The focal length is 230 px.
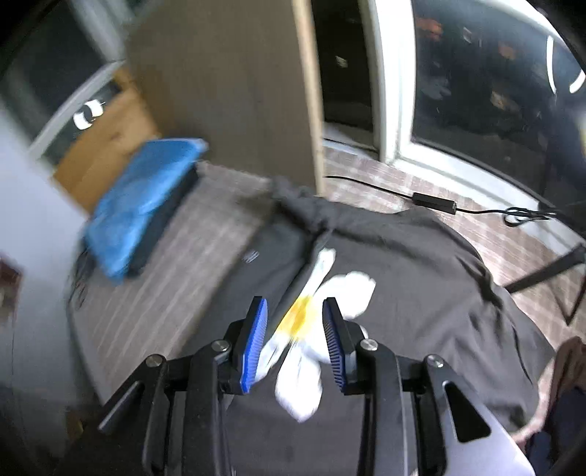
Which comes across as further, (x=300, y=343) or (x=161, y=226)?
(x=161, y=226)

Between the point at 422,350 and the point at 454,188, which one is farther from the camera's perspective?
the point at 454,188

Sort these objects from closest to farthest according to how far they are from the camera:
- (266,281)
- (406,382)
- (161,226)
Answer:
(406,382) < (266,281) < (161,226)

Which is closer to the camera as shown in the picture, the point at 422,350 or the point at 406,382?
the point at 406,382

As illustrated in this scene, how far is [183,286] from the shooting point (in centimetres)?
33.9

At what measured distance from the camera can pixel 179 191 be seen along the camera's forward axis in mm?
417

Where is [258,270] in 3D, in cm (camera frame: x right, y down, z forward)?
(-4.8, 3.9, 30.5)

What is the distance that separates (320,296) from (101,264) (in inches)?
16.50

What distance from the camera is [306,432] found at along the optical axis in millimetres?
196

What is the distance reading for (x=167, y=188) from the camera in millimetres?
384

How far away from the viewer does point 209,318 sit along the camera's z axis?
0.28 metres

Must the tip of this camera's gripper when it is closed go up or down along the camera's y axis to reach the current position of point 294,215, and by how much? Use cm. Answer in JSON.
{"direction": "up", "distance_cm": 7.4}

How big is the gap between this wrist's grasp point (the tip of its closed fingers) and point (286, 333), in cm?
15.5

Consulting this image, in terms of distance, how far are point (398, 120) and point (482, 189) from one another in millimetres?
184

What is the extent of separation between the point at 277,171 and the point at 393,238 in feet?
0.71

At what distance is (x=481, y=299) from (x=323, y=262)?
228 millimetres

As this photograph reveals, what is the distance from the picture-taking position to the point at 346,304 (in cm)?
26.3

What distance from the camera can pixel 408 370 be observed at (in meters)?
0.07

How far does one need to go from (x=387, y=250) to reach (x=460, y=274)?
0.11 meters

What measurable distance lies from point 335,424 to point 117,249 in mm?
452

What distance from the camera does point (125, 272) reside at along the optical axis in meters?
0.35

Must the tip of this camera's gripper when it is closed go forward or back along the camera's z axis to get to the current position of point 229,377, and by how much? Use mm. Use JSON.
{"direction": "back", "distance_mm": 64}

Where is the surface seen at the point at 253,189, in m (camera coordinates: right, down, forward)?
(-0.072, -0.096, 0.396)

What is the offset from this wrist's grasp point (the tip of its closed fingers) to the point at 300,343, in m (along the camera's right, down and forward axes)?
(0.007, 0.086, 0.124)

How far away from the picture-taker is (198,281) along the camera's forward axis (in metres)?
0.34

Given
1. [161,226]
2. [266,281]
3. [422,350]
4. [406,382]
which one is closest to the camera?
[406,382]

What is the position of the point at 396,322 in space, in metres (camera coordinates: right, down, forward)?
(0.122, 0.095, 0.235)
